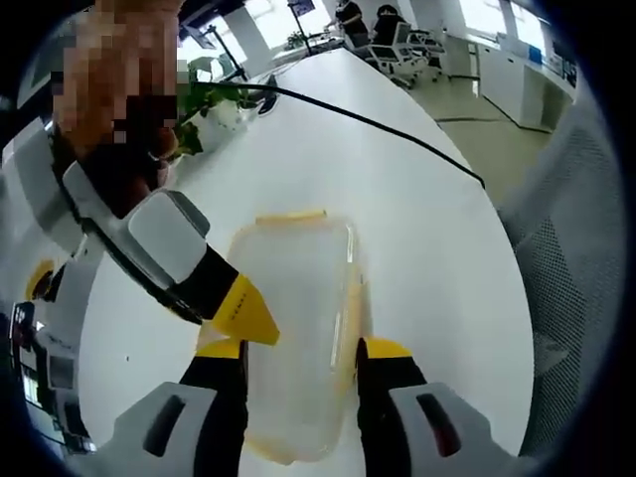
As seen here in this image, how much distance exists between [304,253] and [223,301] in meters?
0.165

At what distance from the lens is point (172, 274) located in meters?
0.061

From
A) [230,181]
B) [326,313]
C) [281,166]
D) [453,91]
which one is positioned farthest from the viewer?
[453,91]

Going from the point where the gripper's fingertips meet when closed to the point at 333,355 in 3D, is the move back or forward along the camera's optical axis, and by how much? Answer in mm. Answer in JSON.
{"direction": "forward", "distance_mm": 47}

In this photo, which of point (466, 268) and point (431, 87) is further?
point (431, 87)

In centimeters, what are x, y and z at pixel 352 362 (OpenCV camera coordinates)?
(3.5, 10.7, 16.3)

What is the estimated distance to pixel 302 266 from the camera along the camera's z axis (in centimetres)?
23.5

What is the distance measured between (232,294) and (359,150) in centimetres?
30.3

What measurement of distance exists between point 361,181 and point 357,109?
9.59 inches

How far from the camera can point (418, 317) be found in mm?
162

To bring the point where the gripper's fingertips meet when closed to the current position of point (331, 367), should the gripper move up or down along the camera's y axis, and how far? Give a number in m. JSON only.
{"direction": "down", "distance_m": 0.063}

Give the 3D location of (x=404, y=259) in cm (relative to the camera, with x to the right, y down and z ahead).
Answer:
(9.2, 1.9, 19.6)

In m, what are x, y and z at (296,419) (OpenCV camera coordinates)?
(-0.015, 0.168, 0.144)

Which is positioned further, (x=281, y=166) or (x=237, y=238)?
(x=281, y=166)

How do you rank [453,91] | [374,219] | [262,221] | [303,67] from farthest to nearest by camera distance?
[453,91] > [303,67] > [262,221] > [374,219]

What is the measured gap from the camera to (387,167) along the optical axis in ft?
0.886

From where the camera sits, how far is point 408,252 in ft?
0.648

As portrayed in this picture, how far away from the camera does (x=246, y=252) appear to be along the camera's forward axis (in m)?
0.276

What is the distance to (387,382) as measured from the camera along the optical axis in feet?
0.201

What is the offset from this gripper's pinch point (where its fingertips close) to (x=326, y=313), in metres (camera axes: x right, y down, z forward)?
(0.016, 0.020, 0.072)

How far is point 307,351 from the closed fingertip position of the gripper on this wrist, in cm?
7.8

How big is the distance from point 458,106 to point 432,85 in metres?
0.727

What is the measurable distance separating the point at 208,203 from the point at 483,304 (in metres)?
0.468

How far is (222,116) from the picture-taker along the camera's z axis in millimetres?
477

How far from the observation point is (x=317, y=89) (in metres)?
0.554

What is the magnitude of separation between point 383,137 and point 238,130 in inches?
17.47
